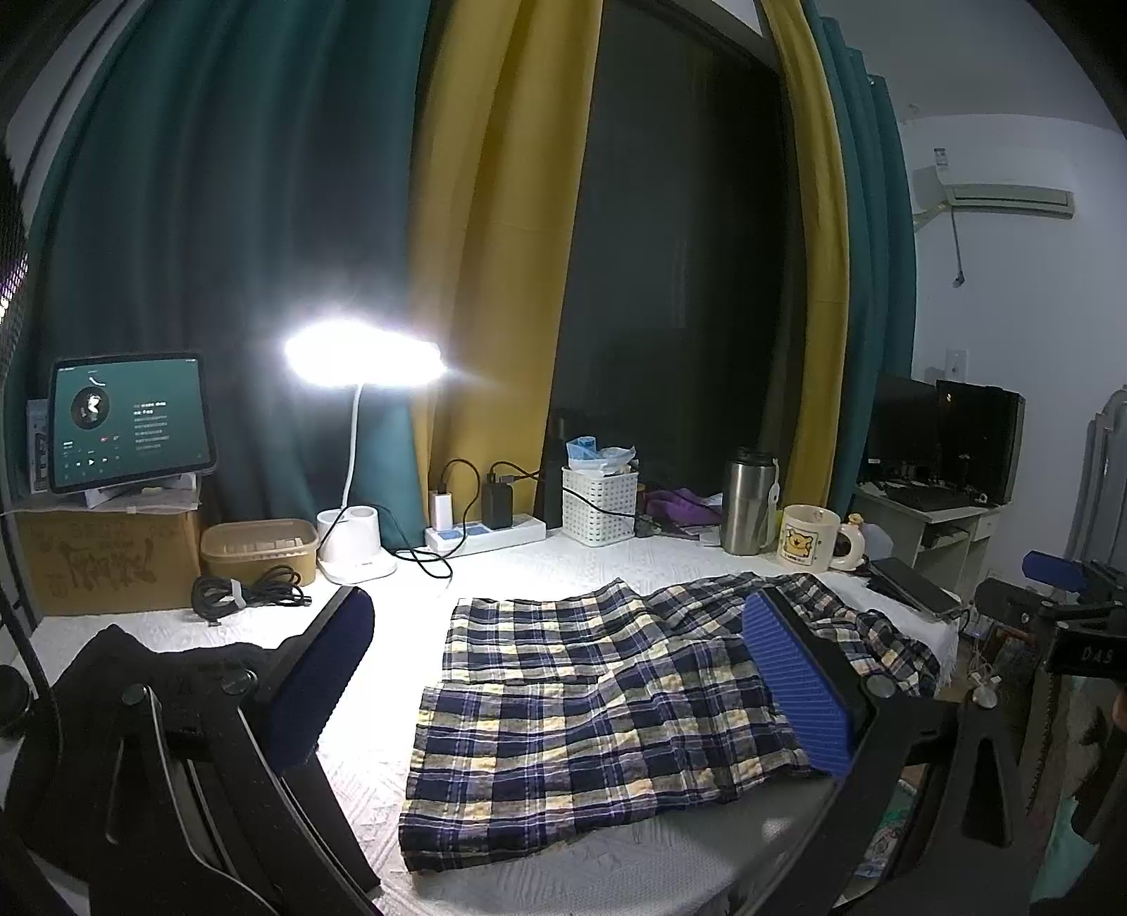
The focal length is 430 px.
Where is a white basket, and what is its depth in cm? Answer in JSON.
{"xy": [616, 494], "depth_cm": 67.9}
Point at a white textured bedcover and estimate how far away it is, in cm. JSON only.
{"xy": [373, 749], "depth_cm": 25.2}
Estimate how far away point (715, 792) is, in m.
0.203
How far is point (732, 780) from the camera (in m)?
0.216
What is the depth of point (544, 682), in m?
0.354
